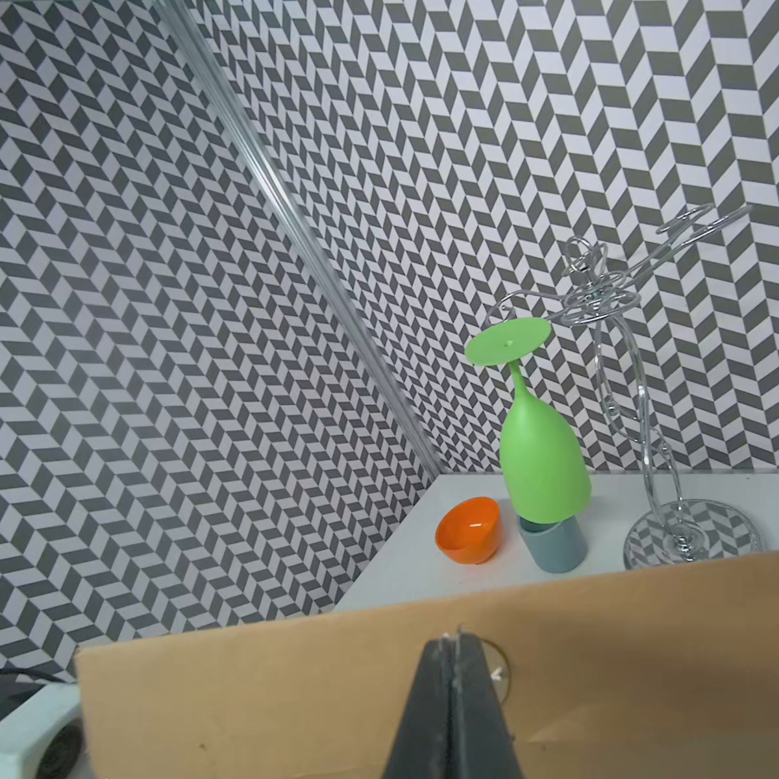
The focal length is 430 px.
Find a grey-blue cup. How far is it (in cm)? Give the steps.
Pixel: (554, 542)
Opposite edges: (526, 545), (586, 544)
Size in the image = √((586 - 526)² + (545 - 544)²) = 60 px
Actual size ≈ 8.0 cm
Depth = focal length × actual size / size in the image = 430 × 8.0 / 60 = 57.3 cm
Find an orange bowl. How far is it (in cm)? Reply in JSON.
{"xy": [467, 550], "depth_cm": 63.3}
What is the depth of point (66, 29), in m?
0.587
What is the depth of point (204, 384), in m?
0.688
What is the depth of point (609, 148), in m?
0.473
